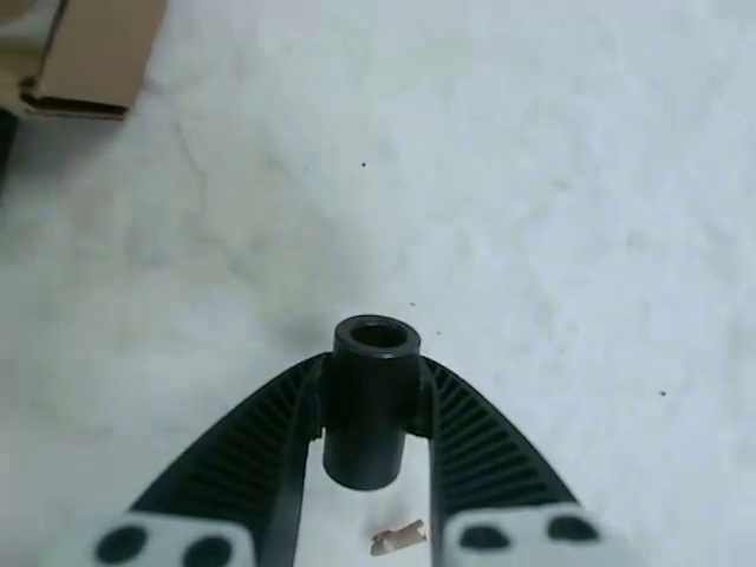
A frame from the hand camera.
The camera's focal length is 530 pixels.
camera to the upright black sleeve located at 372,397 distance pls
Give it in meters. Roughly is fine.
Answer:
0.11 m
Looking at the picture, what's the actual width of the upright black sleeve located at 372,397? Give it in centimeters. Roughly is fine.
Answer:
2 cm
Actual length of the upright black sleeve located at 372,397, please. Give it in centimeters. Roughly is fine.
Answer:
4 cm
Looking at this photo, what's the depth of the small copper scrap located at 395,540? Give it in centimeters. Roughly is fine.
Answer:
16 cm
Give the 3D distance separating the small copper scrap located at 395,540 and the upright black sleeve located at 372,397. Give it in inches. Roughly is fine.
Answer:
3 in
